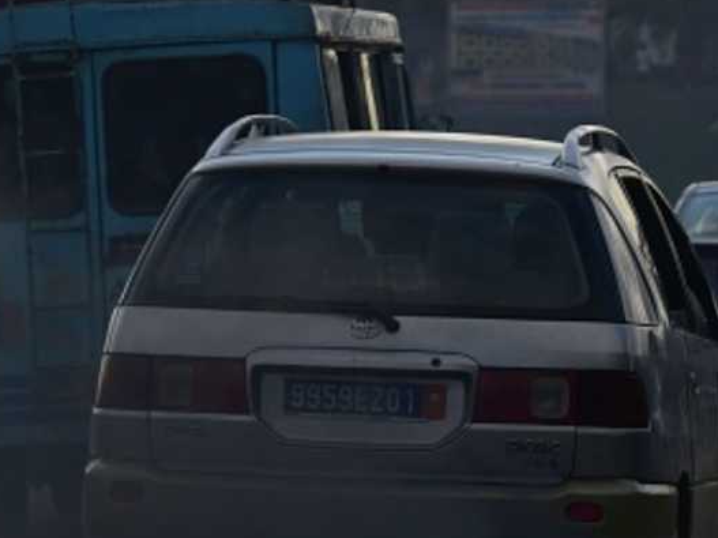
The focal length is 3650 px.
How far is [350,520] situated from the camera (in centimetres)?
926

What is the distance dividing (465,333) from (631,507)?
612 mm

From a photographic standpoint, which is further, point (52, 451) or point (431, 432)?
point (52, 451)

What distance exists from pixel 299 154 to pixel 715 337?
1.80 meters

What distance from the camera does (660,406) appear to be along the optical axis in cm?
953

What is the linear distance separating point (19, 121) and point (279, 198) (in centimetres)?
498

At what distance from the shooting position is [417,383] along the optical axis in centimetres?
934

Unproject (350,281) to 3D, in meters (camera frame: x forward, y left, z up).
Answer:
(9.50, 0.02, -0.03)

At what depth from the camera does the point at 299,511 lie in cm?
927

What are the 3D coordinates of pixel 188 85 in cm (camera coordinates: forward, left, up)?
(1451, 68, 73)

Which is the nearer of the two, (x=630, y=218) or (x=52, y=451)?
(x=630, y=218)

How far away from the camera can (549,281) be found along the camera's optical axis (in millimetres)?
9476

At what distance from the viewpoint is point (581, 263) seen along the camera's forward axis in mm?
9495

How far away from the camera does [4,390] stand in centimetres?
1423

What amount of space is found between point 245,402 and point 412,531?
55cm

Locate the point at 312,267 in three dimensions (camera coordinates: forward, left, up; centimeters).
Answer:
(952, 12, 0)

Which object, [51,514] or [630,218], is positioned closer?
[630,218]

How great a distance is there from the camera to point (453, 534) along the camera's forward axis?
9.23 m

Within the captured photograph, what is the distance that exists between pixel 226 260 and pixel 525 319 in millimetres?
805

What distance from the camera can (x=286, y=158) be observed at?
9.74 m

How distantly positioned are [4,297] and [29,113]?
0.76m
